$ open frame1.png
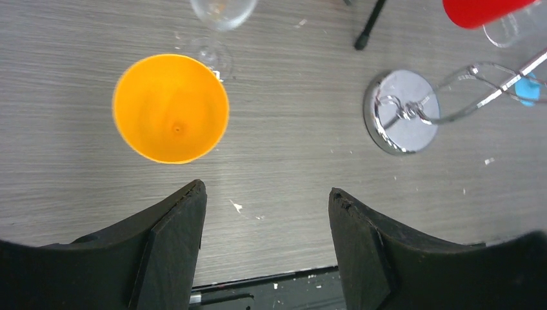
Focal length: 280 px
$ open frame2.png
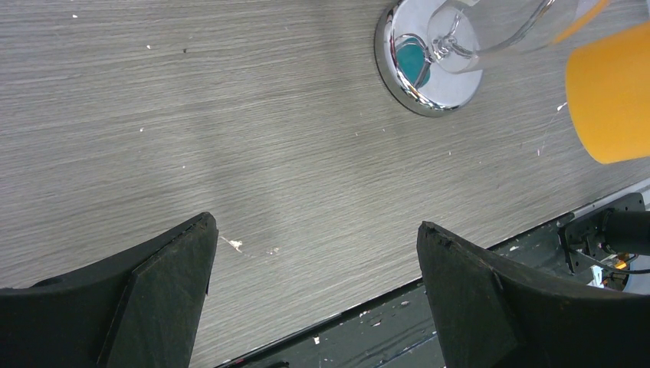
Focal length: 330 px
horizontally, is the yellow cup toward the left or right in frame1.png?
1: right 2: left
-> 2
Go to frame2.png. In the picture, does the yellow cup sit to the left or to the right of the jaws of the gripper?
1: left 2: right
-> 2
